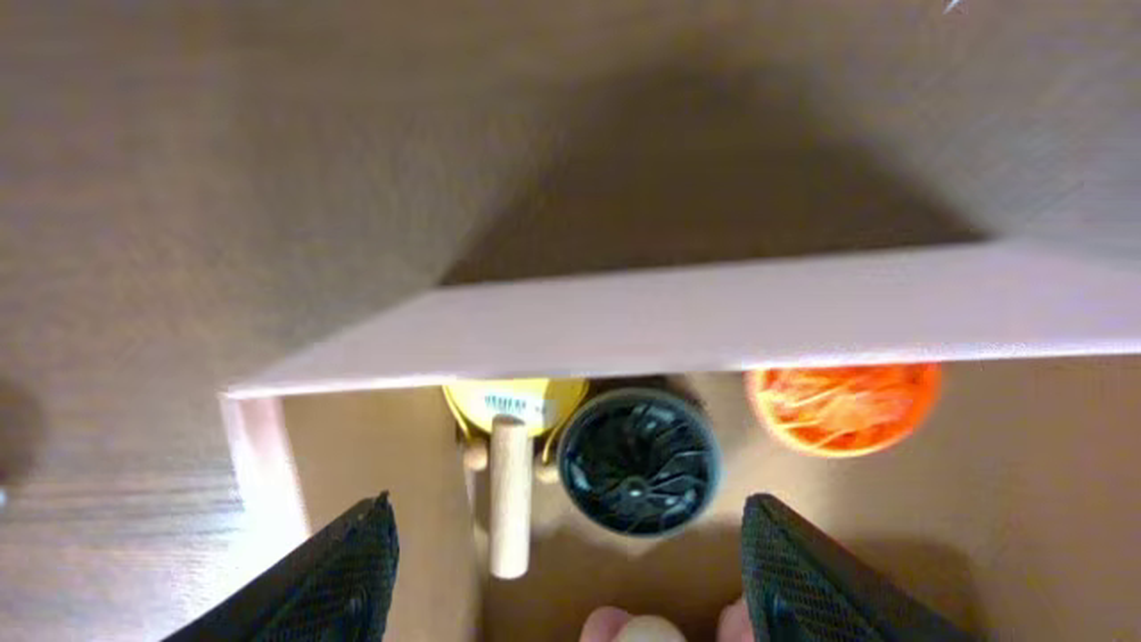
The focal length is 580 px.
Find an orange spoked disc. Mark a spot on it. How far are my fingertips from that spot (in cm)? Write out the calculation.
Where the fingertips would meet: at (567, 527), depth ≈ 9.5 cm
Orange spoked disc: at (845, 411), depth ≈ 17.0 cm
Forward = object depth - fingertip depth = 17.0 - 9.5 = 7.5 cm
Right of the fingertips ≈ 8.1 cm
Down from the fingertips ≈ -0.8 cm
Total distance = √(forward² + right² + down²) = √(7.5² + 8.1² + (-0.8)²) = 11.1 cm
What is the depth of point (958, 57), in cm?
16.6
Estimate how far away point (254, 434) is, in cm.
11.4
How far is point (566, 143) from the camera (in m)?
0.19
